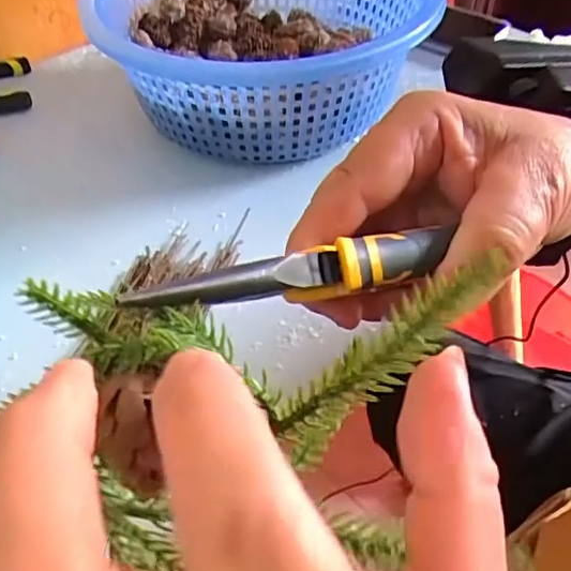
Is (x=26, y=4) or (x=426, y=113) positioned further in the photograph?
(x=26, y=4)

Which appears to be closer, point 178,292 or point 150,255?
point 178,292

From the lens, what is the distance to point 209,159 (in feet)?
1.54

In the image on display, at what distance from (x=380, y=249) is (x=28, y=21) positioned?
1.831ft

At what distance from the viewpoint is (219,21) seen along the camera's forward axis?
1.727 feet

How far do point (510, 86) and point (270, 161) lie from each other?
24.0cm

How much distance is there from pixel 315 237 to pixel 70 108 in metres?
0.40

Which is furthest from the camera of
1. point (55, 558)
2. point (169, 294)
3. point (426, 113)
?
point (426, 113)

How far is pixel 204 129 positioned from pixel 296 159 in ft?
0.25

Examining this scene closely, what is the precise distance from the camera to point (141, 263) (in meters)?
0.41

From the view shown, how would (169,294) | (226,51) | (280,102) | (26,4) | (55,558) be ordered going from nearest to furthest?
(55,558)
(169,294)
(280,102)
(226,51)
(26,4)

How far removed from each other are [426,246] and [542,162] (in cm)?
5.2

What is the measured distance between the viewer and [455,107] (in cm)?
21.0

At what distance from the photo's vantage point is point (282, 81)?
38.5cm

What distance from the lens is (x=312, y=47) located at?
535mm

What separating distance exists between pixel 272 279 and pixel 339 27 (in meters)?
0.48

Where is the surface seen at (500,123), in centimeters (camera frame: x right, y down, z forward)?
(7.5, -5.7, 21.2)

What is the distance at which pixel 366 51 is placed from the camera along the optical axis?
0.38m

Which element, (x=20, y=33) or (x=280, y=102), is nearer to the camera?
(x=280, y=102)

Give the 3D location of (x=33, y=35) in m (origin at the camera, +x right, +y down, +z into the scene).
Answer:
(-0.256, -0.253, 0.601)

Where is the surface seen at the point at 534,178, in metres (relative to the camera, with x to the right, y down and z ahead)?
(0.081, -0.035, 0.199)

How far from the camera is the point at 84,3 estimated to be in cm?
44.4

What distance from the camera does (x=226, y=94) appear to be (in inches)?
15.74
